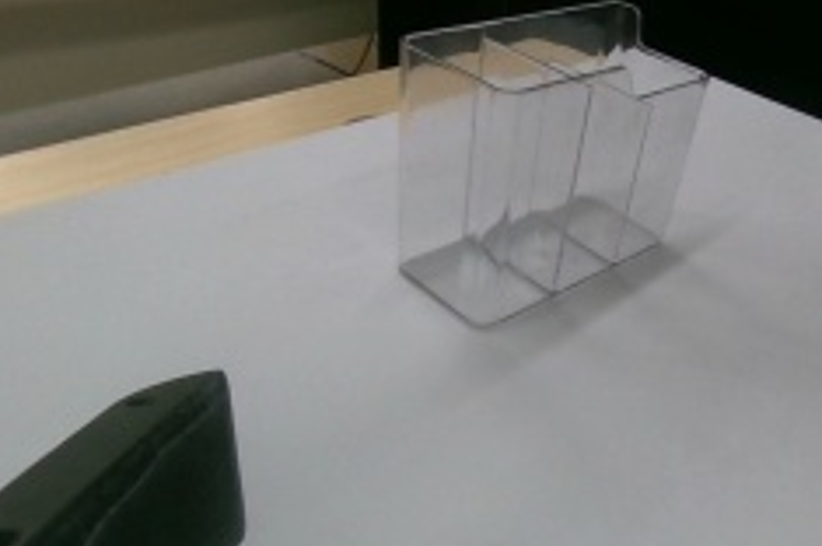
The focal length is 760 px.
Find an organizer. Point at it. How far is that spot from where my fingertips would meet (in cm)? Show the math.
Where the fingertips would meet: at (576, 401), depth ≈ 11.4 cm
Organizer: at (550, 110), depth ≈ 26.1 cm
Forward = object depth - fingertip depth = 26.1 - 11.4 = 14.7 cm
Right of the fingertips ≈ 0.4 cm
Down from the fingertips ≈ -9.0 cm
Total distance = √(forward² + right² + down²) = √(14.7² + 0.4² + (-9.0)²) = 17.2 cm
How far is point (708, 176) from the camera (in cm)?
44.6
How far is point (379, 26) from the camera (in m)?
1.350
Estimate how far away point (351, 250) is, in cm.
34.3
